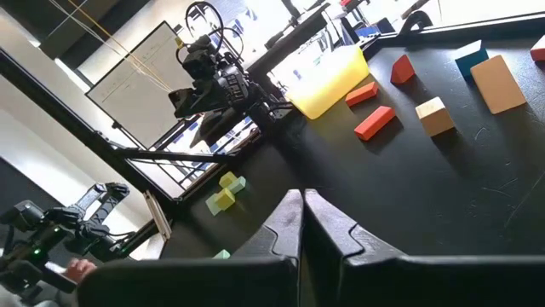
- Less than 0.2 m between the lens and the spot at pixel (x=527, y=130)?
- No.
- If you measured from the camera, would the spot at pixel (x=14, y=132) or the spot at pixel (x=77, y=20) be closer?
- The spot at pixel (x=14, y=132).
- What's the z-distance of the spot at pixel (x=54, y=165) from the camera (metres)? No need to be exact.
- Around 2.4 m.
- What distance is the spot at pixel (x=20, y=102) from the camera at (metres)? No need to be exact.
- Around 2.3 m.
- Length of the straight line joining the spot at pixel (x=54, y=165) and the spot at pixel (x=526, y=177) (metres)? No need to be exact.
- Around 3.0 m.
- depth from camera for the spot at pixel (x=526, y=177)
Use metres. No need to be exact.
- Around 0.2 m.
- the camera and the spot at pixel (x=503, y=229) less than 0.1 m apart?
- No.
